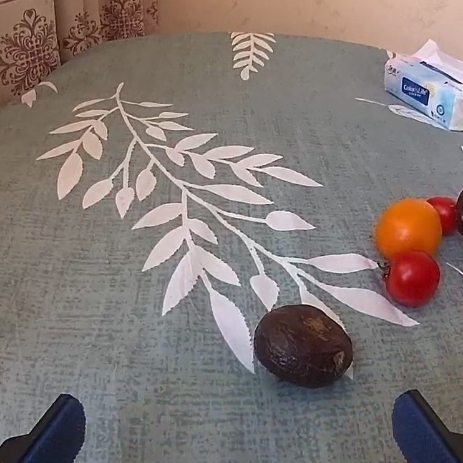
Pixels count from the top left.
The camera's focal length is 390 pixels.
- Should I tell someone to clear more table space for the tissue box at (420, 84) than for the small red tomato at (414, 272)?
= yes
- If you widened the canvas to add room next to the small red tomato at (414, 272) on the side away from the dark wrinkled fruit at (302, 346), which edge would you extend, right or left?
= right
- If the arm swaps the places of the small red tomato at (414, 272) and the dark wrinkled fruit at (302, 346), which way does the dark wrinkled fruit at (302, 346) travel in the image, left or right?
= right
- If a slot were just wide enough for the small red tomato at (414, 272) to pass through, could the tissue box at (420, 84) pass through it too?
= no
